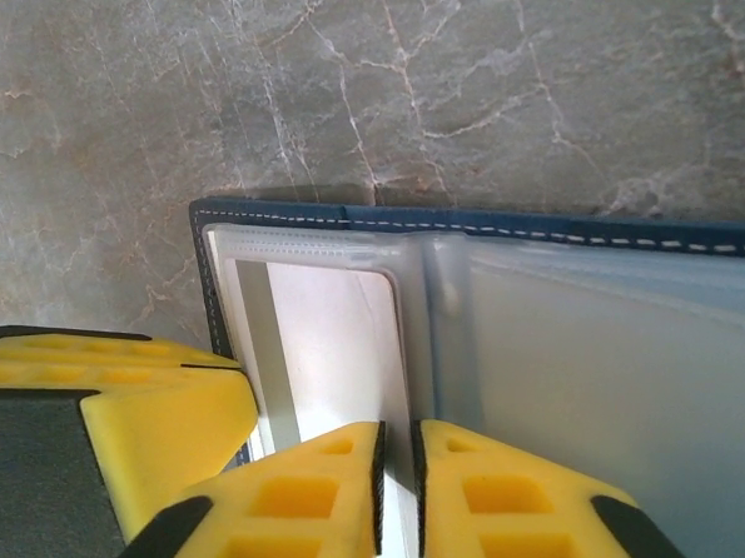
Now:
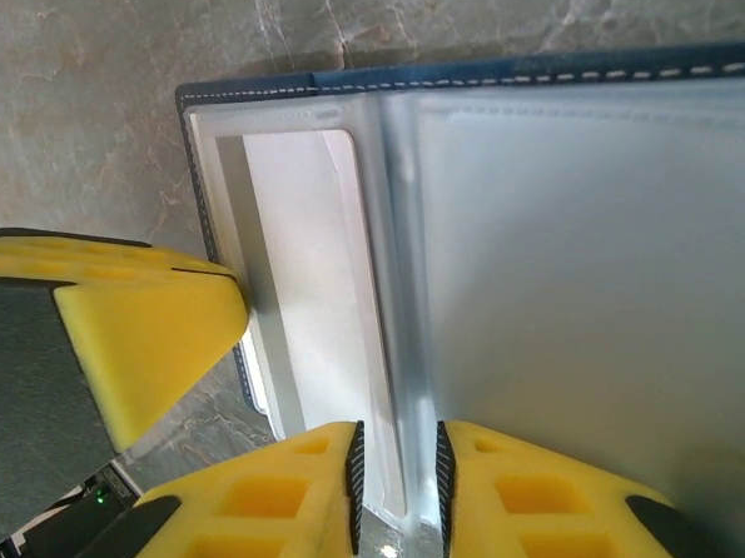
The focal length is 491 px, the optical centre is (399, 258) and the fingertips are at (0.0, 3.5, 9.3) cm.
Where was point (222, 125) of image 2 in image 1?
[243, 249]
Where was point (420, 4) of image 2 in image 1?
[462, 165]
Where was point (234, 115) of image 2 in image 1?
[258, 241]
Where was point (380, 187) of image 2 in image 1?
[420, 323]
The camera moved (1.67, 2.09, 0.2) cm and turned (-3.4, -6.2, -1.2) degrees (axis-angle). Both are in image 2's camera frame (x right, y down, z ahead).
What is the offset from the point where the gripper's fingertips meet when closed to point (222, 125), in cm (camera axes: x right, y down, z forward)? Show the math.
Same point in image 1: (243, 249)
Lens distortion: small
Corrected for the turn = (243, 249) rotated by (3.4, 6.2, 1.2) degrees = (300, 218)
Parallax in y = 218 - 125 = 93 px
Pixels from centre = 218 - 258 = -40 px
Depth = (focal length * move down - pixels from centre * move ahead) / parallax = (491 * 2.09 - (-40) * 0.2) / 93 = (1026.19 - (-8)) / 93 = 1034.19 / 93 = 11.1 cm
Right of the camera = (x - centre x) * depth / focal length = (222 - 399) * 11.1 / 491 = -4.0 cm
Down from the camera = (y - centre y) * depth / focal length = (125 - 258) * 11.1 / 491 = -3.0 cm
From the fingertips = (right, down, depth) - fingertips = (-4.0, -3.0, 11.1) - (0.0, 3.5, 9.3) = (-4.0, -6.5, 1.8) cm
Would closing now pinch that exact spot? no
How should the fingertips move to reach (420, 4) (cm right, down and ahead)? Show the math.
Same point in image 1: (462, 165)
Lens distortion: small
Corrected for the turn = (462, 165) rotated by (3.4, 6.2, 1.2) degrees = (521, 134)
Parallax in y = 134 - 4 = 130 px
Pixels from centre = 134 - 258 = -124 px
Depth = (focal length * move down - pixels from centre * move ahead) / parallax = (491 * 2.09 - (-124) * 0.2) / 130 = (1026.19 - (-24.8)) / 130 = 1050.99 / 130 = 8.1 cm
Right of the camera = (x - centre x) * depth / focal length = (420 - 399) * 8.1 / 491 = 0.3 cm
Down from the camera = (y - centre y) * depth / focal length = (4 - 258) * 8.1 / 491 = -4.2 cm
From the fingertips = (right, down, depth) - fingertips = (0.3, -4.2, 8.1) - (0.0, 3.5, 9.3) = (0.3, -7.7, -1.2) cm
Would closing now pinch that exact spot? no
